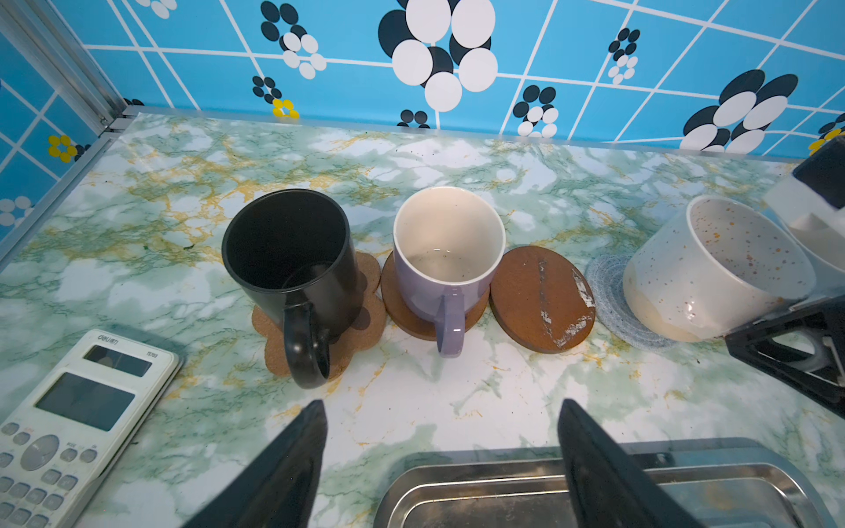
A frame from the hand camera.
Estimate how far from the lens the brown disc at pixel (541,294) is. Report lengths in m. A rough figure will do. Answer in a sentence. Answer: The camera depth at the brown disc at pixel (541,294) is 0.30 meters.
Does the black cup at pixel (288,251) lie on the left-hand or right-hand side of the gripper? Answer in a sentence. Answer: Aligning the TCP with the black cup at pixel (288,251) requires a shift to the left.
How far forward of the tool tip is the lavender cup at pixel (447,226), along the tool axis? Report lengths in m. A rough figure will do. Answer in a sentence. Answer: Along where the gripper points, the separation between its tips and the lavender cup at pixel (447,226) is 0.19 meters.
Estimate how much forward motion is left before the fingertips draw even with the black cup at pixel (288,251). Report lengths in m. A rough figure will do. Answer in a sentence. Answer: In the pointing direction, the distance still to close between the jaws and the black cup at pixel (288,251) is 0.16 meters.
can u tell if the brown disc at pixel (541,294) is left or right of gripper
Answer in a sentence. Answer: To center on the brown disc at pixel (541,294), the arm must translate right.
What side-to-side motion aligns the claw with the lavender cup at pixel (447,226)? Report lengths in m. A rough figure will do. Answer in a sentence. Answer: To line the gripper up with the lavender cup at pixel (447,226), it needs to move 0.01 meters to the right.
